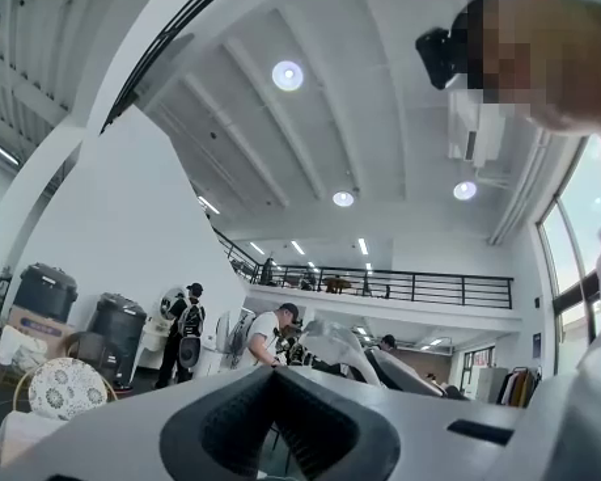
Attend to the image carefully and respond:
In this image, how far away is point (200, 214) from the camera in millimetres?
3170

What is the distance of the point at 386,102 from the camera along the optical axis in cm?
360.5

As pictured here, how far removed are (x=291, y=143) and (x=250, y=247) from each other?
4.220 m

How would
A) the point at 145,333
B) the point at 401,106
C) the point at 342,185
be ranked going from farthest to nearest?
the point at 342,185 > the point at 401,106 > the point at 145,333

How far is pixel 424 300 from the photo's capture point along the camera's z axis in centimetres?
449.9

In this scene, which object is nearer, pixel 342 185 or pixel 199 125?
pixel 199 125

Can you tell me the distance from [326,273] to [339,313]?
146.8cm

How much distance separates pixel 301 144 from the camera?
4.919m

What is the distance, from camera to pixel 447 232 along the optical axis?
529.7 centimetres

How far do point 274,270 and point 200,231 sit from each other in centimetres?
405.6

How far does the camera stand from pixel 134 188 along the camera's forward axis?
6.858 feet

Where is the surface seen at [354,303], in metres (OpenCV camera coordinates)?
(1.398, 1.566, 4.864)

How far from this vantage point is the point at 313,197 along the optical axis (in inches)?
254.93

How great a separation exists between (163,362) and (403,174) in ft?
21.145

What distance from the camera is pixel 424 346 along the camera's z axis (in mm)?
5835

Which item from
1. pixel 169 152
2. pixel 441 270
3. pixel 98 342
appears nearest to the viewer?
pixel 98 342

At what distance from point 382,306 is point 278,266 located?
3.687m

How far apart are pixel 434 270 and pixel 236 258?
584.3cm

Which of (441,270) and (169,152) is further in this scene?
(441,270)

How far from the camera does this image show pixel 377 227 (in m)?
5.940

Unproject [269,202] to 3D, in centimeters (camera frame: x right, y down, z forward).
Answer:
(-106.5, -133.3, 681.2)

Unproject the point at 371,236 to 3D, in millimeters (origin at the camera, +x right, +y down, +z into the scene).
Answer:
(2119, -144, 5938)
